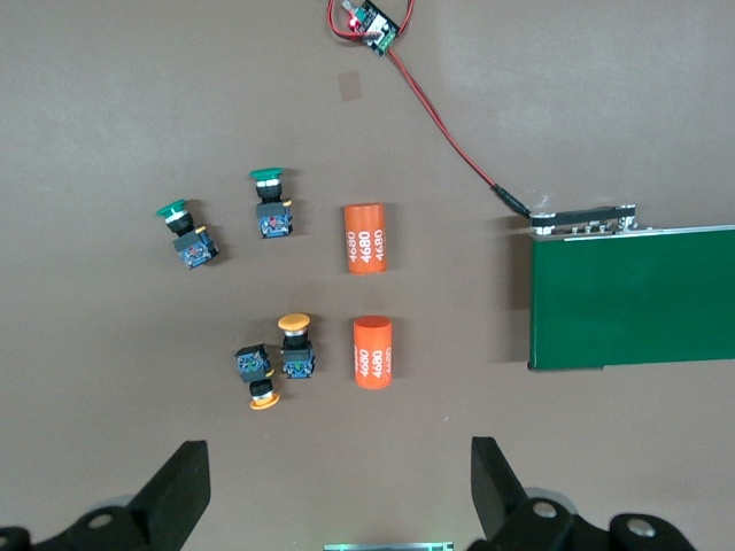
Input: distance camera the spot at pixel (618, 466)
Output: The camera is 609 millimeters from the spot at pixel (618, 466).
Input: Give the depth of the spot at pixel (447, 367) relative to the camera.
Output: Somewhere near 583 millimeters.
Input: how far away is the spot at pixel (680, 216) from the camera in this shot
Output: I'd say 518 millimeters.
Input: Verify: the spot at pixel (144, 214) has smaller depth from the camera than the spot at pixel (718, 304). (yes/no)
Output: no
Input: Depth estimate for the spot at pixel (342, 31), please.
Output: The camera is 479 millimeters from the spot at pixel (342, 31).
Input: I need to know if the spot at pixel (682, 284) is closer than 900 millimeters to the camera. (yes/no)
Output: yes
